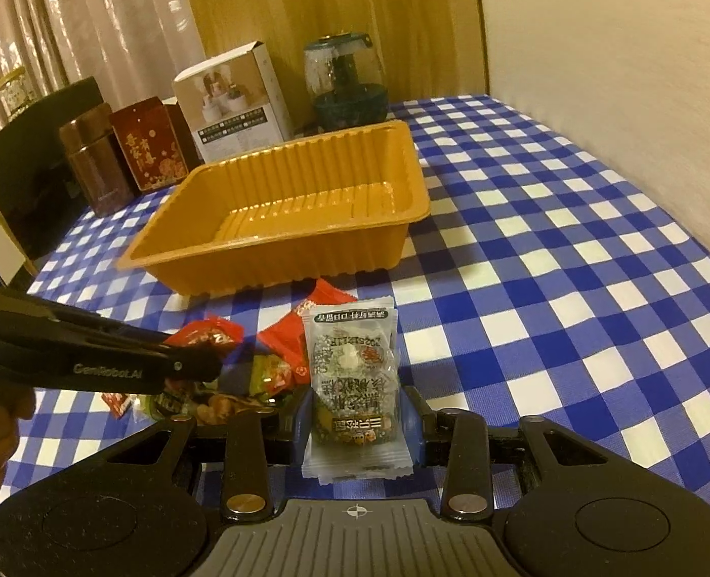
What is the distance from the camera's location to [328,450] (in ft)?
0.457

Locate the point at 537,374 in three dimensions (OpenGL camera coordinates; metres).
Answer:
(0.114, -0.053, -0.213)

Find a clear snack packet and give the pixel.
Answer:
(354, 358)

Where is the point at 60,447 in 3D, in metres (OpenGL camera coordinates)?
(-0.256, -0.134, -0.231)

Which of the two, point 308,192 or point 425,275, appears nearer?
point 425,275

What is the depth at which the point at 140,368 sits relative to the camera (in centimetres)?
14.7

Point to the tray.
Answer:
[255, 252]

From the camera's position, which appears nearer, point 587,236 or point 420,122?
point 587,236

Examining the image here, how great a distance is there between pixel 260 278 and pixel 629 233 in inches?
13.71

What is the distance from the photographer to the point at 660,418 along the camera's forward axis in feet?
0.535

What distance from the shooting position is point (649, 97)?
10.68 inches

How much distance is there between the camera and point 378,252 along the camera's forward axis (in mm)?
293

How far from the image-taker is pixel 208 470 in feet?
0.670

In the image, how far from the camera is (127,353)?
13.9 cm

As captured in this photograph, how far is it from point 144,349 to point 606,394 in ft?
0.841

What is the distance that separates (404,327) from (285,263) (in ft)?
0.361

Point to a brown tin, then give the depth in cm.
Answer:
(94, 161), 52.3 cm

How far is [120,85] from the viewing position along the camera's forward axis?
121.1cm

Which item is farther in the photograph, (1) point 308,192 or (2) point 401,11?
(2) point 401,11

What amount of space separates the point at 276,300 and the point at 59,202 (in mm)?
932
